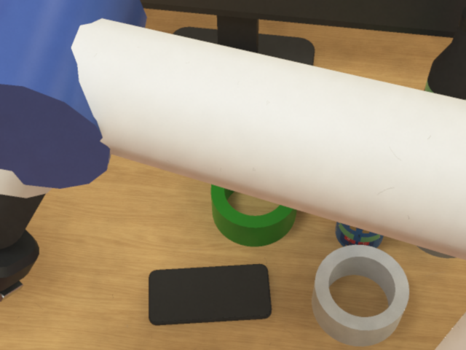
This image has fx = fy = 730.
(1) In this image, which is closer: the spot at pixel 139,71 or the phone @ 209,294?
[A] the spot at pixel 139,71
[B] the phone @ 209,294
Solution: A
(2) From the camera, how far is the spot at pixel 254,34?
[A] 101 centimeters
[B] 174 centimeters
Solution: A
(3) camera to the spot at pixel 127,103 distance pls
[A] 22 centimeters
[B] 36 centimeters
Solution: B
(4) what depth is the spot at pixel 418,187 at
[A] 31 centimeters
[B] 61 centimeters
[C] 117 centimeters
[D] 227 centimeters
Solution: A
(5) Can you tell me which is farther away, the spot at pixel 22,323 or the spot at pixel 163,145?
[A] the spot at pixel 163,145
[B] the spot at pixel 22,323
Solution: B
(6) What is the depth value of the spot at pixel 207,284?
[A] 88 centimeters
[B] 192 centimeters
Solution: A
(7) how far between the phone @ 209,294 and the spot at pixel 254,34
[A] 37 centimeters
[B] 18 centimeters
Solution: A
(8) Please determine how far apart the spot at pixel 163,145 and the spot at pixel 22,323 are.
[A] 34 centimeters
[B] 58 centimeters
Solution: B
